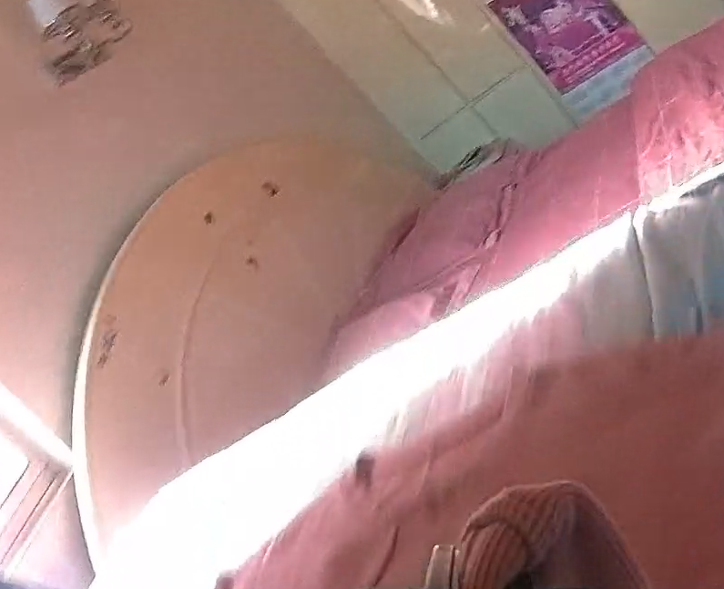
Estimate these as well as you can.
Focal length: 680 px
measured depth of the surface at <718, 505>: 0.27 meters
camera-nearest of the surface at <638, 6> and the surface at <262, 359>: the surface at <262, 359>
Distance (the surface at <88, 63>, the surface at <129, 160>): 0.34 meters
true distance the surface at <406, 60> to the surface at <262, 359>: 1.45 meters
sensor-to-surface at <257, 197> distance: 1.86 meters
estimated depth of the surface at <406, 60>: 2.52 meters
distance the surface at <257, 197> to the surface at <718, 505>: 1.70 meters
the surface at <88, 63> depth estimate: 1.73 meters
